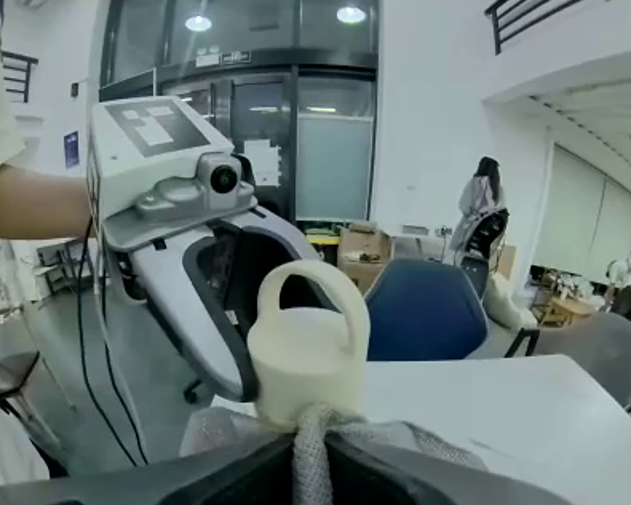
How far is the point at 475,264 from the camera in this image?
1.78 m

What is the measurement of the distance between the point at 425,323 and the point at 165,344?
1.76 metres

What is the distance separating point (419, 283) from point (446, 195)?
2282 mm

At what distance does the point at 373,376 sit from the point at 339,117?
2.96 metres

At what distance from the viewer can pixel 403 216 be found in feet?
8.76

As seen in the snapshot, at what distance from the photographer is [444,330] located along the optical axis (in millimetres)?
710

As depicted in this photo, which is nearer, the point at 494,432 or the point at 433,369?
the point at 494,432

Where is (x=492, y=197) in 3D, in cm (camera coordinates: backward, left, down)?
(-171.1, -138.3, -50.3)

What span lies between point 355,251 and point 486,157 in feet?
4.83

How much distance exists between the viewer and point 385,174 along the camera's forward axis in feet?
8.48

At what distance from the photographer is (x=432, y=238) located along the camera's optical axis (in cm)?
221.1

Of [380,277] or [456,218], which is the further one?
[456,218]

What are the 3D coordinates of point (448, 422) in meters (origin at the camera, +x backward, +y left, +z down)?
(-0.229, -0.172, 0.204)

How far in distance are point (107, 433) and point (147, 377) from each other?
45.0cm

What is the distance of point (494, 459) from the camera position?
6.59 inches

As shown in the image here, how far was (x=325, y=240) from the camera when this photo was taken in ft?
8.90

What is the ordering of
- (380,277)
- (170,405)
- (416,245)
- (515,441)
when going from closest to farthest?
(515,441) < (380,277) < (170,405) < (416,245)

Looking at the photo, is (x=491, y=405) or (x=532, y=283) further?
(x=532, y=283)

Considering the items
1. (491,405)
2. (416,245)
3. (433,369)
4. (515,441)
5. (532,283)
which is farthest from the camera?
(532,283)

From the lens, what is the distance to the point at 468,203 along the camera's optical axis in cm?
183.2

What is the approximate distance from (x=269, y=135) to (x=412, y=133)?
1.54 m

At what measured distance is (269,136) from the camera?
8.971ft

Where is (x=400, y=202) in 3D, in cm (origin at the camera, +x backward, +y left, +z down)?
(-263.7, -91.8, -57.5)
